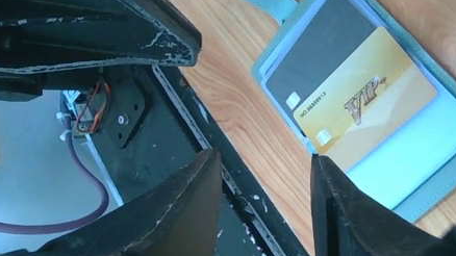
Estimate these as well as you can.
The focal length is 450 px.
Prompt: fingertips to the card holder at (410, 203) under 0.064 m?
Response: no

